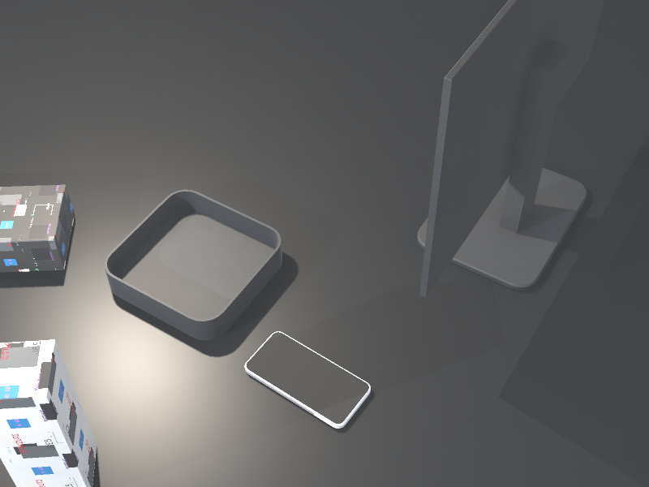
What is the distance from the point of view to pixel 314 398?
107.0 centimetres

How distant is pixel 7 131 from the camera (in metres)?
1.388

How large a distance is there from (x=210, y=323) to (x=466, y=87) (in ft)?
1.444

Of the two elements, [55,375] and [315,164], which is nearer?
[55,375]

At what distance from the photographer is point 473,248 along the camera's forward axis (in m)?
1.216

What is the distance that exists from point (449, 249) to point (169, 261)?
1.250ft

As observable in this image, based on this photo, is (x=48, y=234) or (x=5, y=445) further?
(x=48, y=234)

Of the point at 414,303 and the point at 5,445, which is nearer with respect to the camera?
the point at 5,445

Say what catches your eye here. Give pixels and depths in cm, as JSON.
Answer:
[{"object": "tray", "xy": [195, 264], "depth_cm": 121.2}]

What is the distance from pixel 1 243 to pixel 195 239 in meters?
0.246

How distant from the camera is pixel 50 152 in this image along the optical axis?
1.357m

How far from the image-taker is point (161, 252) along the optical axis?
1225 mm

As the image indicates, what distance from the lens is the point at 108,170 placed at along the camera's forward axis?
1.332 metres

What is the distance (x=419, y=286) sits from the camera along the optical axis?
1188 mm

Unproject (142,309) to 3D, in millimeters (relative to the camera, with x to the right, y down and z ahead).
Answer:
(-230, 83, 1166)

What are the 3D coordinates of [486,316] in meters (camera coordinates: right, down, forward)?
(0.202, 0.091, 1.156)

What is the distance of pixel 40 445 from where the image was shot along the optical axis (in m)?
0.908

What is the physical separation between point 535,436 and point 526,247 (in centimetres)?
27.5
